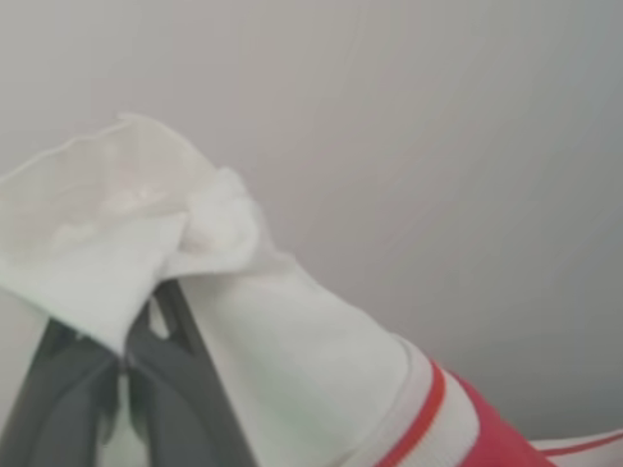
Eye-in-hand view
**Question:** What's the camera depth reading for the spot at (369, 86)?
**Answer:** 0.377m.

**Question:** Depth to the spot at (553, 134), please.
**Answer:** 0.454m.

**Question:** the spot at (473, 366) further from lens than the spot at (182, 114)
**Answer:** Yes.

